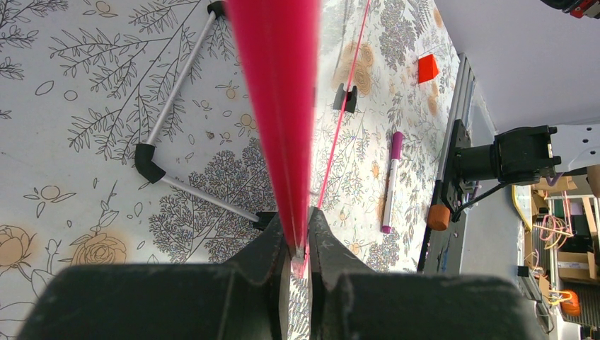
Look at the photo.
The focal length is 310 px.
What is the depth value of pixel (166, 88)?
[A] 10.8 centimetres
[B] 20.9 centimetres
B
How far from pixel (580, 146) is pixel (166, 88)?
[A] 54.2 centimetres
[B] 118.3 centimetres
A
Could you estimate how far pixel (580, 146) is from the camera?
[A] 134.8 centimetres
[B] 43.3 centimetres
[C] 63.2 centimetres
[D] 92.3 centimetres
B
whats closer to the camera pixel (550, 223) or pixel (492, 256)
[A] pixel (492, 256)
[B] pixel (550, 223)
A
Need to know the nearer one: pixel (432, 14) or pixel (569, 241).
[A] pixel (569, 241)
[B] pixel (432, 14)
B
